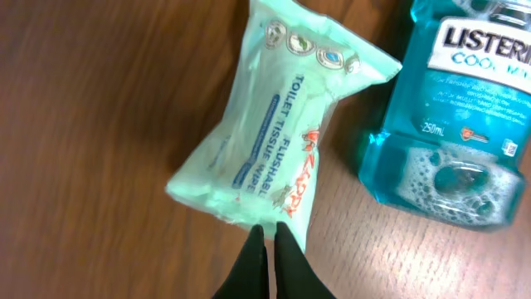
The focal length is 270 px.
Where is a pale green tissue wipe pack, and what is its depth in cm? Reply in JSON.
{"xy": [278, 124], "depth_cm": 12.2}
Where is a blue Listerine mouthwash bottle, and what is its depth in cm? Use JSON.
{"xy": [453, 108], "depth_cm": 13.0}
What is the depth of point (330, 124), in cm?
16.6
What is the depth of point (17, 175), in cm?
17.2
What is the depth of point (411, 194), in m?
0.134
